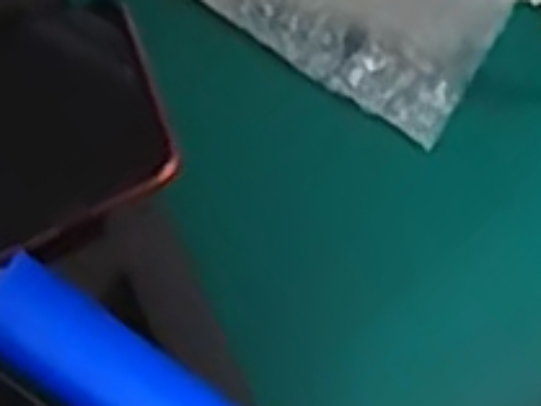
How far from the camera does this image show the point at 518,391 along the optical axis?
580 mm

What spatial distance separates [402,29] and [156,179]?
0.18 metres

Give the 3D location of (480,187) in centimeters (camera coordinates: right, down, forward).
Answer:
(8.8, -0.6, 60.4)

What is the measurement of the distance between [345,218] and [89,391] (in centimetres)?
25.4

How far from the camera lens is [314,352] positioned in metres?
0.59

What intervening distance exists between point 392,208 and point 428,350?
0.202 feet

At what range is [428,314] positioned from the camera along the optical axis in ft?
1.94

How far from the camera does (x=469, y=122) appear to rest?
2.007ft

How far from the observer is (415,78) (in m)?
0.61

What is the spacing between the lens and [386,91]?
609 mm

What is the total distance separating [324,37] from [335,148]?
47mm

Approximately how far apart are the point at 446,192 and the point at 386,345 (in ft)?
0.23

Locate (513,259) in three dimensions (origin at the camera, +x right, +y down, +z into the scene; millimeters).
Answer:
(100, 23, 592)

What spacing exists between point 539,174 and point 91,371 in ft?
0.93

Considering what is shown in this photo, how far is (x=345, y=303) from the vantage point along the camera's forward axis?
598mm

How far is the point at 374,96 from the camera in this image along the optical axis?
609 mm

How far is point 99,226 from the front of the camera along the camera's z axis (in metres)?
0.49

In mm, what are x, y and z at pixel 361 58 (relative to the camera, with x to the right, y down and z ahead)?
(38, -61, 607)
